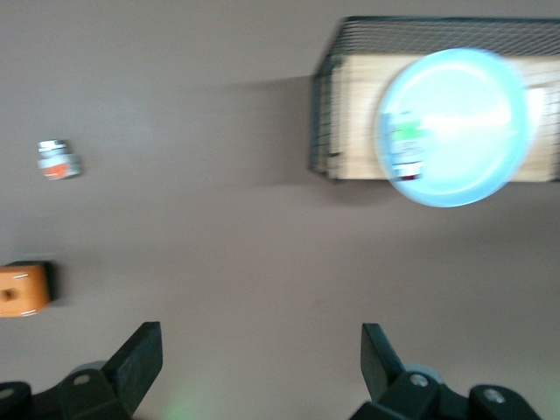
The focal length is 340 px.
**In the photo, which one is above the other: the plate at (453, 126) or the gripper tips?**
the plate at (453, 126)

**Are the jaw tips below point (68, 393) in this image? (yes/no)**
no

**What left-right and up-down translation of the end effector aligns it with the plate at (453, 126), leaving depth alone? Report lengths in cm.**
right 22.2 centimetres; up 14.8 centimetres

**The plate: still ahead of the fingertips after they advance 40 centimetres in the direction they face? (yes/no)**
no

